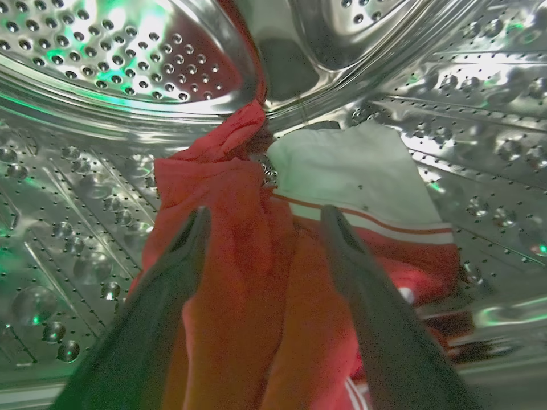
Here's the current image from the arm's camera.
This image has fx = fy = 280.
The camera is separated from the spot at [351, 78] by 32.6 cm.
The 3D distance between the spot at [304, 19] and the spot at [428, 62] comes to 13.4 cm.
From the spot at [474, 81] to the spot at [351, 64] it is 12.8 cm.
